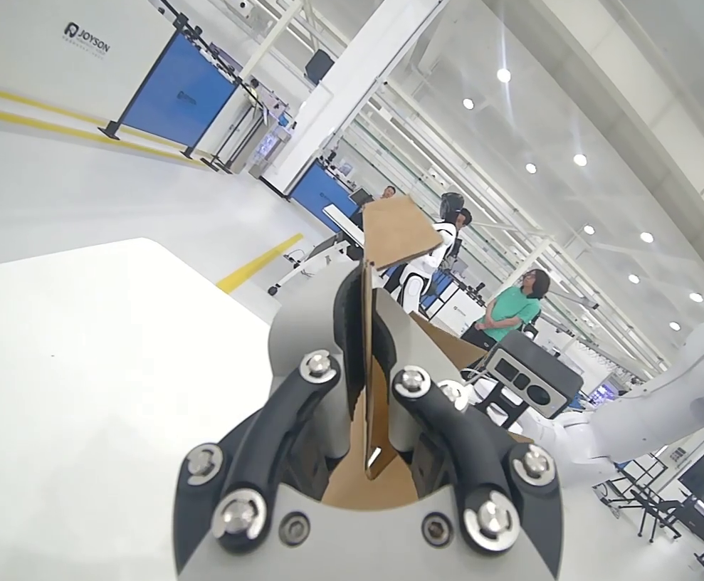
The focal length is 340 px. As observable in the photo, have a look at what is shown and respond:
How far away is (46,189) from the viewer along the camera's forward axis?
1.71 meters

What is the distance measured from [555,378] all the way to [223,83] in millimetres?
4196

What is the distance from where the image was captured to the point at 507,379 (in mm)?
264

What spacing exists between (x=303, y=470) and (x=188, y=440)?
34.2 centimetres

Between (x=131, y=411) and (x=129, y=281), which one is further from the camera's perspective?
(x=129, y=281)

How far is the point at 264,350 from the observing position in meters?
0.61

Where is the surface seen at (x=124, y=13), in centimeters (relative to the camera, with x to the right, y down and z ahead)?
(-148.3, -179.1, 211.3)

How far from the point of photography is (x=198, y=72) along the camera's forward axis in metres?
3.12

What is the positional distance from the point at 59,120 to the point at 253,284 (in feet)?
5.67

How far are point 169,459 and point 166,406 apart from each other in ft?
0.21

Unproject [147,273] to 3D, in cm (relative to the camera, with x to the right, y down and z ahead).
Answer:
(-32.8, -2.7, 55.0)

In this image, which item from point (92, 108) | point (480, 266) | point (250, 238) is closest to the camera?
point (92, 108)

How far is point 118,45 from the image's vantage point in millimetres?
2260

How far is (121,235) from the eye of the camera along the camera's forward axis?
1853 millimetres

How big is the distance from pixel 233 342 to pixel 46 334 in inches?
9.90

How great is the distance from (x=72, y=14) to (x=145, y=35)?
575mm

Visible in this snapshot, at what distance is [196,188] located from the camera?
3.38 m

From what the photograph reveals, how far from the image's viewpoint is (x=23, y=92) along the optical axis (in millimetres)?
1986

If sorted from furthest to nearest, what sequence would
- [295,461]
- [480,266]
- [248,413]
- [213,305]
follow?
[480,266] → [213,305] → [248,413] → [295,461]

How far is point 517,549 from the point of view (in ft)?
0.18

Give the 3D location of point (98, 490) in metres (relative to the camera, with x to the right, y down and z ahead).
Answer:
(-0.201, 0.158, 0.264)

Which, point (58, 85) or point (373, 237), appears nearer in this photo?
point (373, 237)

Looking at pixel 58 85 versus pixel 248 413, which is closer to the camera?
pixel 248 413
